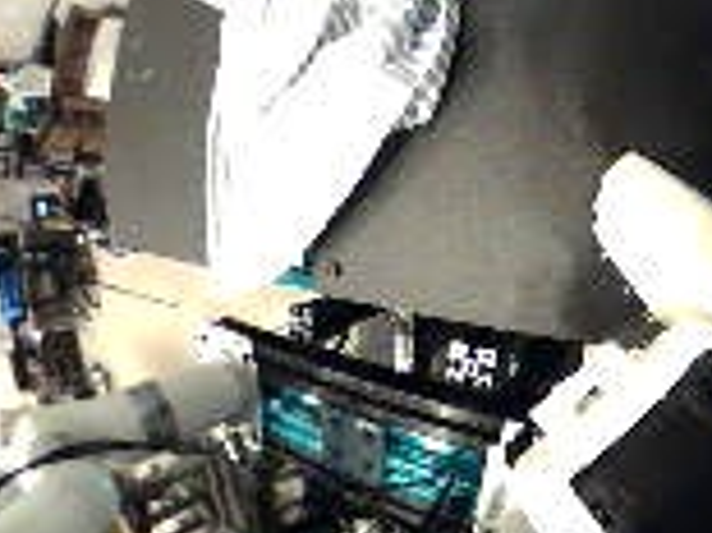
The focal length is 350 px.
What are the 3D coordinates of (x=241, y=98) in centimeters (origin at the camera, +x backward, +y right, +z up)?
(-32.8, -12.0, 16.7)

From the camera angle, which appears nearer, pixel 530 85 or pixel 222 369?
pixel 530 85

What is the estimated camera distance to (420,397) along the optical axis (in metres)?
0.347

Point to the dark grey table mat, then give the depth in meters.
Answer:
(590,94), 0.161 meters

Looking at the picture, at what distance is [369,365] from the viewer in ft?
1.361

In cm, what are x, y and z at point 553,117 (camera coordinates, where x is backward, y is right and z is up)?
(-17.6, 11.6, 8.9)

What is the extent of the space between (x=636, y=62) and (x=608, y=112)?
37 mm

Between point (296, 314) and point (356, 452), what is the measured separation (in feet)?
0.684

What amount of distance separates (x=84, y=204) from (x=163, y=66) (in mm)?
3010

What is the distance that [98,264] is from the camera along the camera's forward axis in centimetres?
318.0

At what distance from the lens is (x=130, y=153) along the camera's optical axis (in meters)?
0.548

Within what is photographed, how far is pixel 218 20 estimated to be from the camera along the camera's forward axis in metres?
0.365

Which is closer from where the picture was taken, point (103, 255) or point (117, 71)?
point (117, 71)

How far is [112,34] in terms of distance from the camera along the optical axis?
908mm

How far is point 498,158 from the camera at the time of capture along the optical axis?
201mm

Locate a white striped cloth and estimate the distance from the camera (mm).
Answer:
(323,25), 201 mm

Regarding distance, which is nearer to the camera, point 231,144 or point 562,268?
point 562,268

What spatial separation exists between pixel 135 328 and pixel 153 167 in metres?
2.737

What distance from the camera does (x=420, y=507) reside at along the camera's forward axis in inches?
14.64
